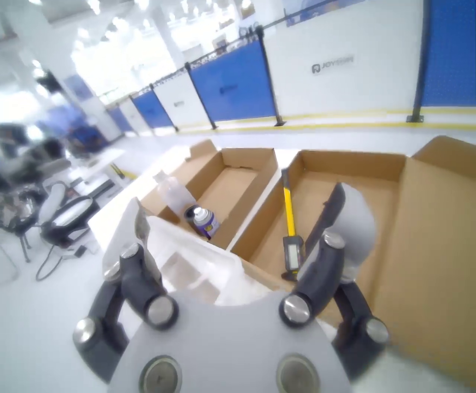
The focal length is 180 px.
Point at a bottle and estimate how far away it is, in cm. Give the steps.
Pixel: (172, 192)
Endpoints: (163, 200), (181, 184)
Span in the image = sqrt((181 - 163)**2 + (200 - 184)**2) = 24 px
Physical span ~ 6.0 cm
Depth = focal length * physical span / span in the image = 180 * 6.0 / 24 = 45.0 cm
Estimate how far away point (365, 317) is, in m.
0.066
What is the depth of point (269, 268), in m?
0.338
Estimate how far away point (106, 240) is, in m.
0.638
